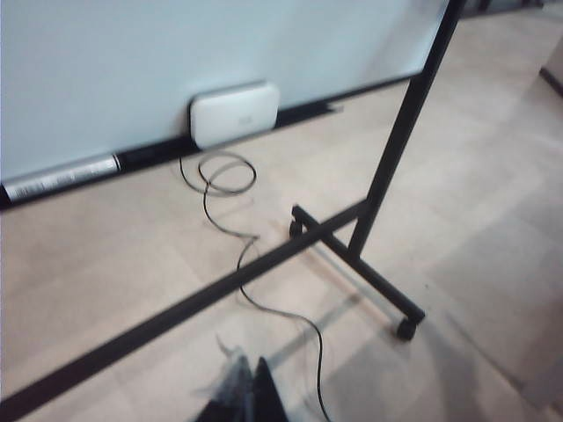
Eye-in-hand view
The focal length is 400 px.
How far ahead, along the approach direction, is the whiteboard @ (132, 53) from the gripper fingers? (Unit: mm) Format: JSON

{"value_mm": 357}

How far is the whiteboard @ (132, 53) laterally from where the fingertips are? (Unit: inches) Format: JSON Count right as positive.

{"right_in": -5.9}

